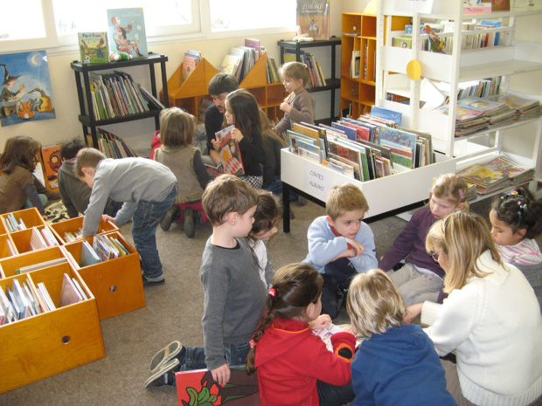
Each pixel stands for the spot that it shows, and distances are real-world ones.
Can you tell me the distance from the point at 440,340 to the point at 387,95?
245 cm

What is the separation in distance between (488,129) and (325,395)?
2296 millimetres

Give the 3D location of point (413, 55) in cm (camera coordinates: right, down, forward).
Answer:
(88, -92, 316)

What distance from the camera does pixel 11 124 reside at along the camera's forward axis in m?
4.12

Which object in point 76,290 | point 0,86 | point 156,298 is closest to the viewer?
point 76,290

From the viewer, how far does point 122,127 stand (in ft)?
15.3

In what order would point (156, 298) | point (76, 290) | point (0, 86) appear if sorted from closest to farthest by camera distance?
point (76, 290) → point (156, 298) → point (0, 86)

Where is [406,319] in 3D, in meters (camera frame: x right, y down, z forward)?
(0.51, 0.44, 1.92)

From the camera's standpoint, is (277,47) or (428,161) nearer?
(428,161)

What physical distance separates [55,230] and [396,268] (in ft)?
6.49

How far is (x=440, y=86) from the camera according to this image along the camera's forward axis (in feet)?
12.8

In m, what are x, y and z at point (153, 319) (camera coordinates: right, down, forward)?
(-0.62, 0.62, 2.70)

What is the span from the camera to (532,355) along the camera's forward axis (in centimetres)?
161

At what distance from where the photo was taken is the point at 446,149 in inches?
126

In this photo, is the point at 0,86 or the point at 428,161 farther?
the point at 0,86

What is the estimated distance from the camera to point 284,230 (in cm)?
361

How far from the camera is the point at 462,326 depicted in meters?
1.62

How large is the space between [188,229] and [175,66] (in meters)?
1.95

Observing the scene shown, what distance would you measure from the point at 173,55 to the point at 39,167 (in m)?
1.58

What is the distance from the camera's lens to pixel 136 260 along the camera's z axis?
2666 millimetres

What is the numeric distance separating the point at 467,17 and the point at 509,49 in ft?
2.94

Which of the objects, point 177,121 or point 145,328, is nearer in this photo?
point 145,328

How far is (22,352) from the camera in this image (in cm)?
219
